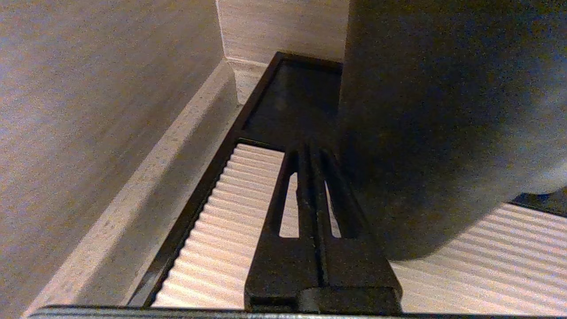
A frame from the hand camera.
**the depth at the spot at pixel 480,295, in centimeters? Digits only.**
13.2

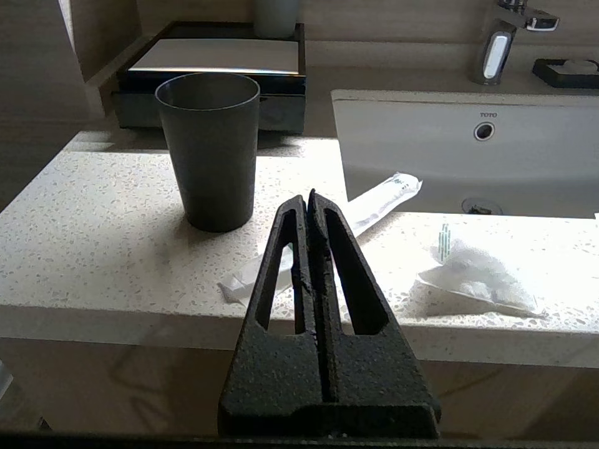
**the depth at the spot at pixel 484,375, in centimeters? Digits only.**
31.1

